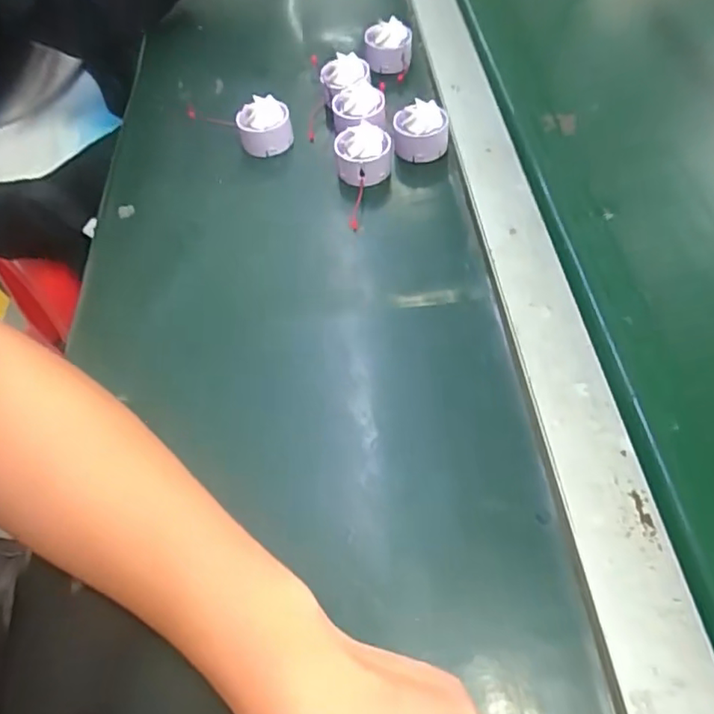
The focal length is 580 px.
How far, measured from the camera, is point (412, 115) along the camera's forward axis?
482mm

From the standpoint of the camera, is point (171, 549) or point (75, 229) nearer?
point (171, 549)

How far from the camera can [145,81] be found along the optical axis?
0.585m

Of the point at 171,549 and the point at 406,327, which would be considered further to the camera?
the point at 406,327

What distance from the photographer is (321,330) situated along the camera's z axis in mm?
408

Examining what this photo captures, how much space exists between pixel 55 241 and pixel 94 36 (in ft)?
0.902

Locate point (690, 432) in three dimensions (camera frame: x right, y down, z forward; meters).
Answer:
(0.340, 0.076, 0.594)

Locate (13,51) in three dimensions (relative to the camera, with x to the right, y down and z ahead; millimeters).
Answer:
(-337, -300, 558)

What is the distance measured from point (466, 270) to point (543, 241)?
6.9cm

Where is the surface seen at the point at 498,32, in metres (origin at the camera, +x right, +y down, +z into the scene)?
(0.316, -0.727, 1.270)

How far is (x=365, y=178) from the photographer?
1.565 feet

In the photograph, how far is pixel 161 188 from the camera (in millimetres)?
501

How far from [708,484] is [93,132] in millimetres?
800

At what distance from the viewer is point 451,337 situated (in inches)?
15.52

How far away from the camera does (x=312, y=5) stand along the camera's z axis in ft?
2.608

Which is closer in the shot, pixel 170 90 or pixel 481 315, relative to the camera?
pixel 481 315

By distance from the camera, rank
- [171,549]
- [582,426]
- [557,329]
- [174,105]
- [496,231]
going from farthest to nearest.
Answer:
[174,105], [496,231], [557,329], [582,426], [171,549]

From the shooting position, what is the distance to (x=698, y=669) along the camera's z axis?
0.281 metres

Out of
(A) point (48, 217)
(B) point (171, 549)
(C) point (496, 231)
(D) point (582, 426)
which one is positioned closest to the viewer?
(B) point (171, 549)

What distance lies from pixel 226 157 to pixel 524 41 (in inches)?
43.45

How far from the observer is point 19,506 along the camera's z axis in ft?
0.965

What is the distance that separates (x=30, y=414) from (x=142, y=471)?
0.218ft

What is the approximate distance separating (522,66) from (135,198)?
1235 mm
